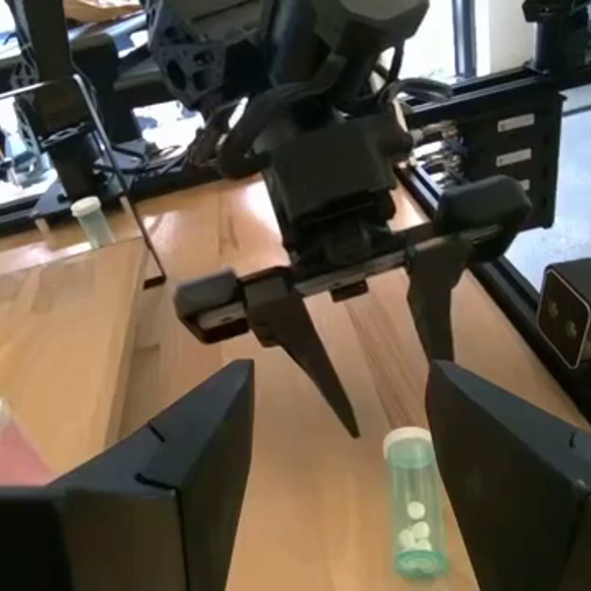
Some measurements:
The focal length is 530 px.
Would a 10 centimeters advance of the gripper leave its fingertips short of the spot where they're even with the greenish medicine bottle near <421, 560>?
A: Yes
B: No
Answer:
B
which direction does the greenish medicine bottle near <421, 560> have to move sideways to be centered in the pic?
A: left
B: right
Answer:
A
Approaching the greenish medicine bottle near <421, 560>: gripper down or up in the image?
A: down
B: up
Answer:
A
